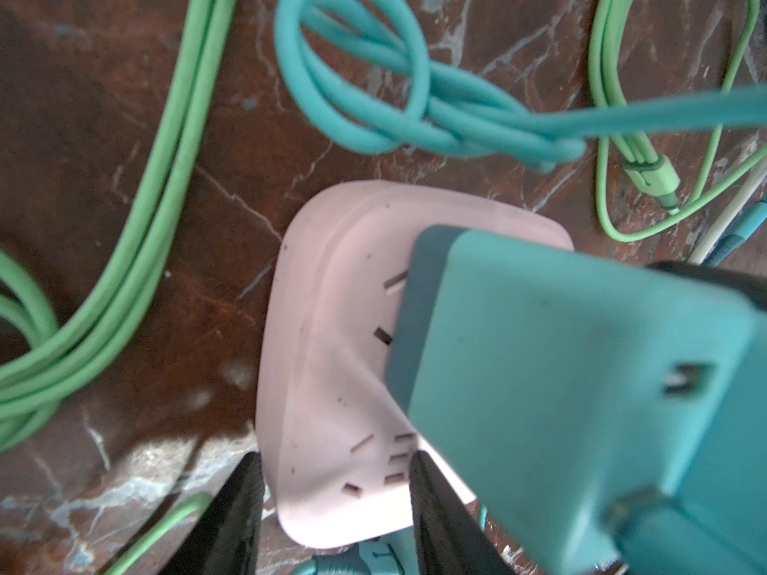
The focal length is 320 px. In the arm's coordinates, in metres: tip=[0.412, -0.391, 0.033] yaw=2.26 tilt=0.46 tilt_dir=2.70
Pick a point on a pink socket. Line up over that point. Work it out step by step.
Pink socket: pixel (328, 324)
Spot straight below the gripper: (334, 472)
Gap right in the image ≈ -0.004 m
Gap up in the image ≈ 0.046 m
Image right, in the arm's axes = (cos(yaw), sin(yaw)) = (cos(2.26), sin(2.26)) = (-0.636, 0.772)
Image up, in the arm's axes = (-sin(yaw), cos(yaw)) = (-0.772, -0.636)
Move = gap right * image right + gap up * image up = -0.004 * (-0.636, 0.772) + 0.046 * (-0.772, -0.636) = (-0.033, -0.032) m
New position = tip + move = (0.412, -0.391) + (-0.033, -0.032) = (0.379, -0.423) m
Length of the move = sqrt((-0.033)^2 + (-0.032)^2) = 0.046 m
Lined up already (within 0.02 m)? 0.046 >= 0.02, so no
